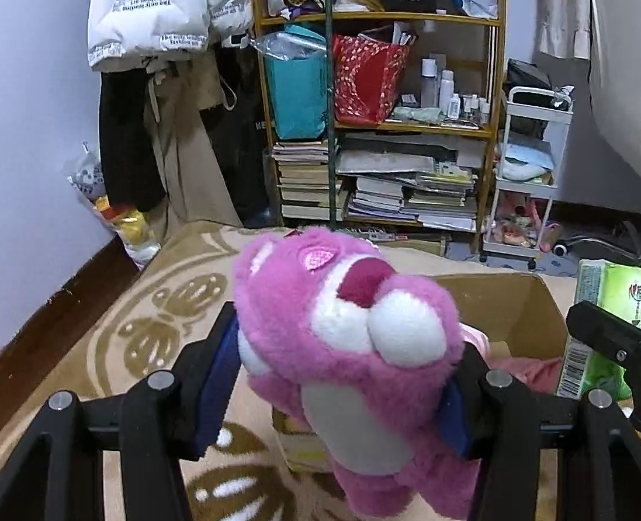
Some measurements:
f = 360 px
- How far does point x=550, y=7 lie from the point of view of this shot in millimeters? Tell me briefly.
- Around 702 mm.
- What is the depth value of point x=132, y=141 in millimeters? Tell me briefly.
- Close to 891 mm.
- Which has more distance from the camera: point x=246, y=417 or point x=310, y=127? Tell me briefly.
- Point x=310, y=127 is the farther one.
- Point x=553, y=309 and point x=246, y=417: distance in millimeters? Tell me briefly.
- ~308 mm
